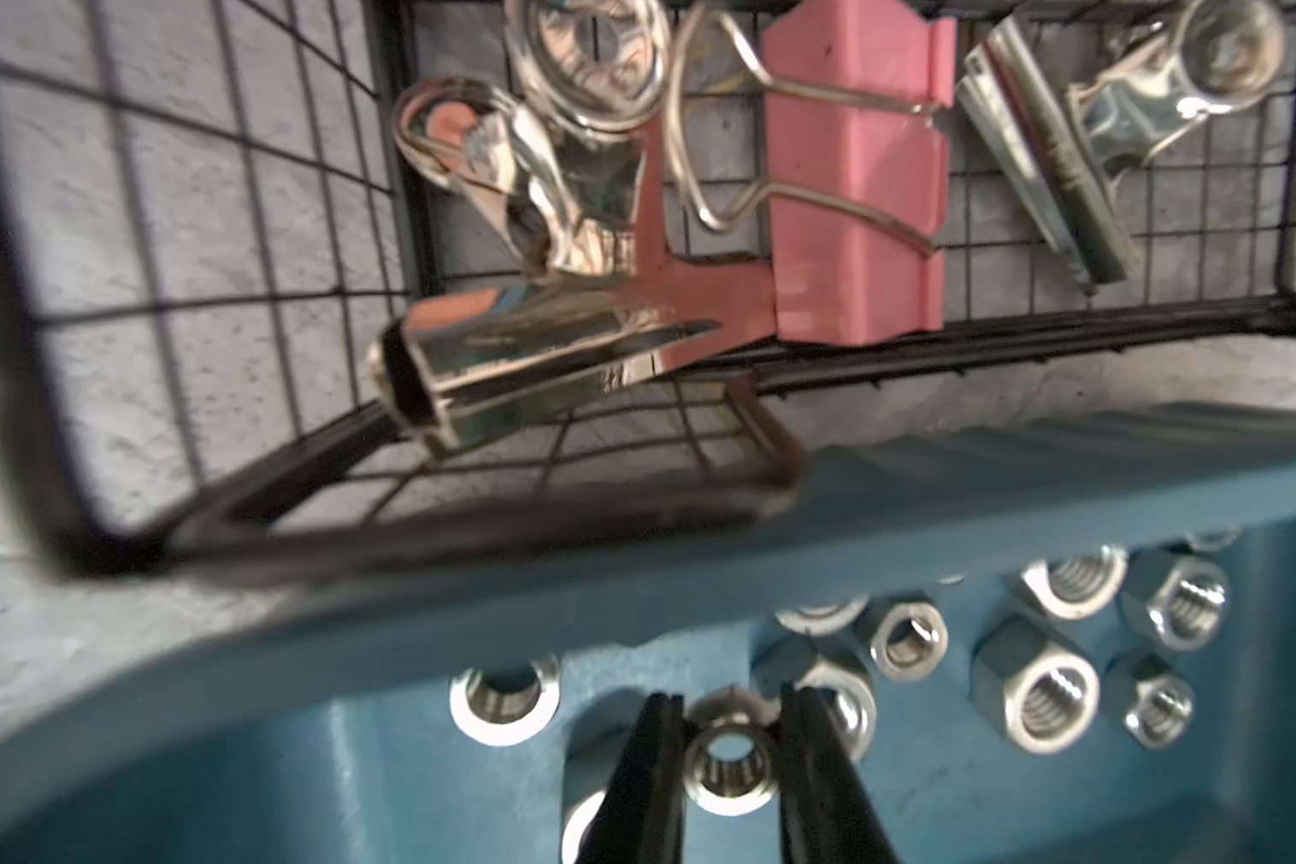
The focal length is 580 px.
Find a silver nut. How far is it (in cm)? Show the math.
Location: (805, 665)
Endpoints: (772, 647), (874, 724)
Size in pixels = √((874 − 772)² + (724 − 647)²) = 128 px
Actual size ≈ 2.5 cm
Distance from the camera = focal length × actual size ÷ size in pixels = 580 × 2.5 ÷ 128 = 11.3 cm
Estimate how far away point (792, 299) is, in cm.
9.6
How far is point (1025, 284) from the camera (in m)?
0.120
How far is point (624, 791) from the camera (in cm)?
6.9
